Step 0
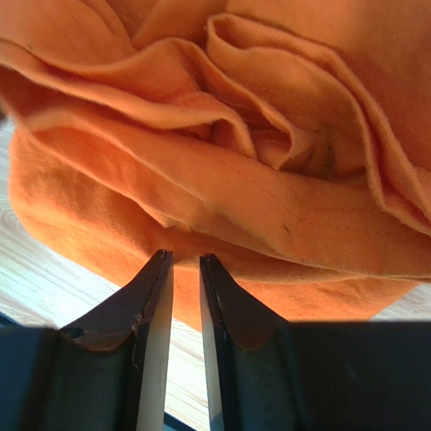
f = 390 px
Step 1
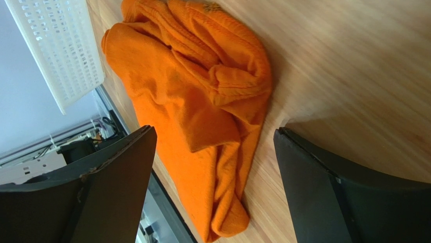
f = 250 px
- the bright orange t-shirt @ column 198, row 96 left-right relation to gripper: left
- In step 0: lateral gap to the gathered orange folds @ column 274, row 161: right: 1.0in
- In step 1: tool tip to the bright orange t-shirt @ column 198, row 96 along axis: 1.1in
